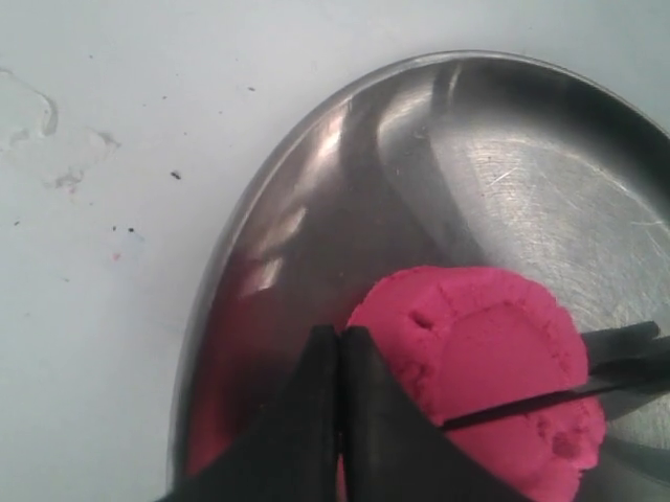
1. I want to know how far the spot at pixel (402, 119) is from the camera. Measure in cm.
17.9
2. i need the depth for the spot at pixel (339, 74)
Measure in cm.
18.3
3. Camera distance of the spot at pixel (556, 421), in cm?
13.1
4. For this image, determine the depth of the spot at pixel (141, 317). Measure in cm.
13.2
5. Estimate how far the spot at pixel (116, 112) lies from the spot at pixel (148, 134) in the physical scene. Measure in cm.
1.0
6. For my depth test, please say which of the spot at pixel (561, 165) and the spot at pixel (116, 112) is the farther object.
spot at pixel (561, 165)
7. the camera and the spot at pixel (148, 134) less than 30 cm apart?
Yes.
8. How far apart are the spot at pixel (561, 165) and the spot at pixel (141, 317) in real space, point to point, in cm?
17.0
